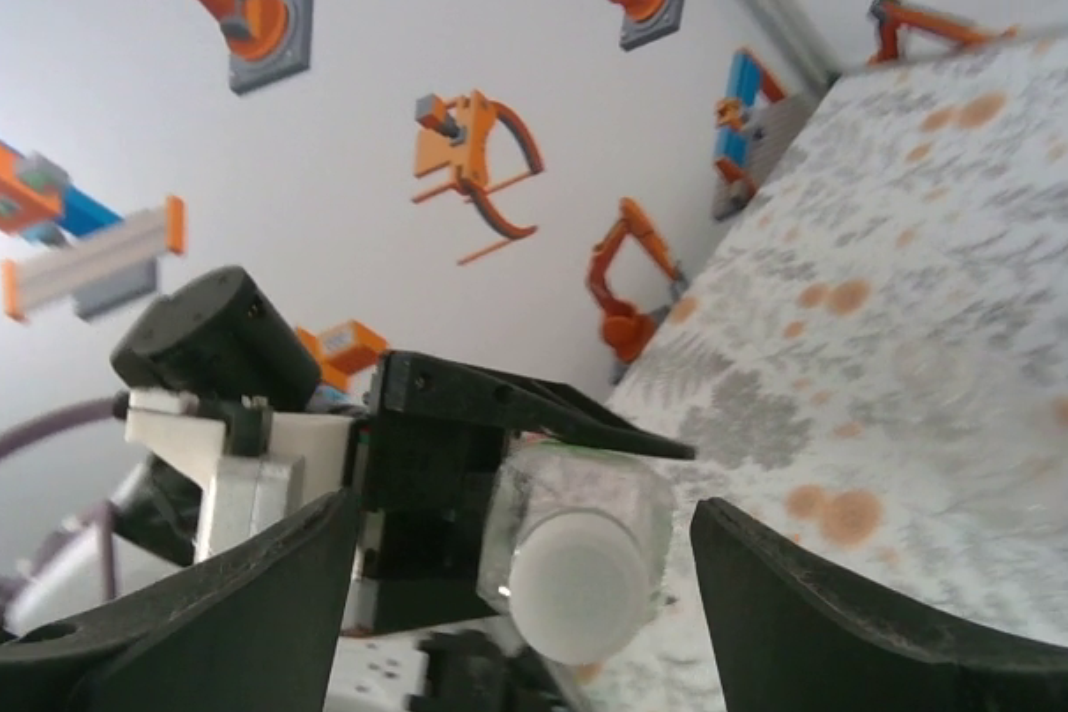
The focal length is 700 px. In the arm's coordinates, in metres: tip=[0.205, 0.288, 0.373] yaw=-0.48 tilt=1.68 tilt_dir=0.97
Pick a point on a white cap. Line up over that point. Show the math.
White cap: pixel (580, 589)
Where the gripper would land: (576, 539)
Gap right in the picture: about -0.005 m
Gap up in the picture: about -0.007 m
Picture right, in the arm's axes = (cos(yaw), sin(yaw)) = (cos(-0.48), sin(-0.48)) = (0.887, -0.462)
Picture up, in the arm's axes = (-sin(yaw), cos(yaw)) = (0.462, 0.887)
Move = gap right * picture right + gap up * picture up = -0.005 * (0.887, -0.462) + (-0.007) * (0.462, 0.887) = (-0.008, -0.004) m
Goal = tip + move = (0.205, 0.288) + (-0.008, -0.004) = (0.197, 0.284) m
Distance to move = sqrt((-0.008)^2 + (-0.004)^2) = 0.009 m
Lined up to begin with (within 0.02 m)? 0.009 < 0.02, so yes
